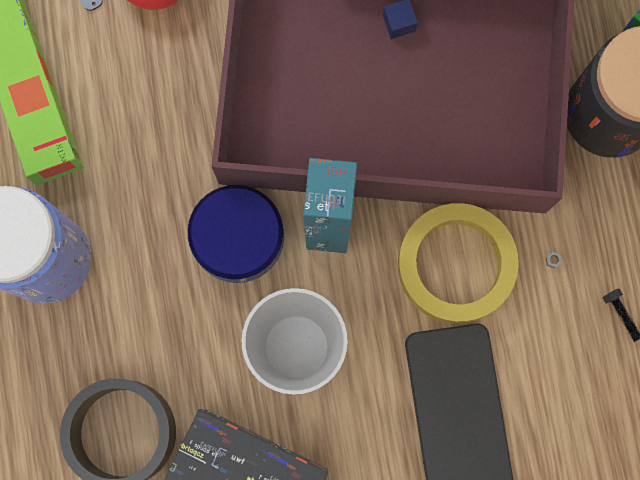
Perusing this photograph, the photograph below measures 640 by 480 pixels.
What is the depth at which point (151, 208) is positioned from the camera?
3.471 feet

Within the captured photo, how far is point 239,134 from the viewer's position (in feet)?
3.495

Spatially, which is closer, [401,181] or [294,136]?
[401,181]

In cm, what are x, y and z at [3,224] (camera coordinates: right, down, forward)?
(-24.8, -1.2, 90.4)

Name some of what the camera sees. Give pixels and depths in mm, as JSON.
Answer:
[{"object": "cup", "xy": [294, 341], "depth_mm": 1035}, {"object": "box", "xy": [329, 204], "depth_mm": 876}]

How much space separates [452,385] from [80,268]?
0.343m

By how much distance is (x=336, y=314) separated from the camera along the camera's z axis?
957mm

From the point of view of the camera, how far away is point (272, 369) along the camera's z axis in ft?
3.346

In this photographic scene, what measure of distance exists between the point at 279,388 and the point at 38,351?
23.9 centimetres

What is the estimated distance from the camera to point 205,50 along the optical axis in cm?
108.1

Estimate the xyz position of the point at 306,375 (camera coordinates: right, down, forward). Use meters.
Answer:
(-0.012, 0.121, 1.030)

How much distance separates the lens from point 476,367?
1027 millimetres

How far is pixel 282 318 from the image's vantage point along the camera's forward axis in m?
1.033

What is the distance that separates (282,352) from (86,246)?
7.80 inches

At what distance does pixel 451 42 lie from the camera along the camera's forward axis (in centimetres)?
107.9

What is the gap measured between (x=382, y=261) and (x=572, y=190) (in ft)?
0.612

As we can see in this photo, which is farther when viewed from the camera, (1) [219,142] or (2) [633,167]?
(2) [633,167]

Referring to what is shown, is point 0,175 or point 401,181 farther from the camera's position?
point 0,175
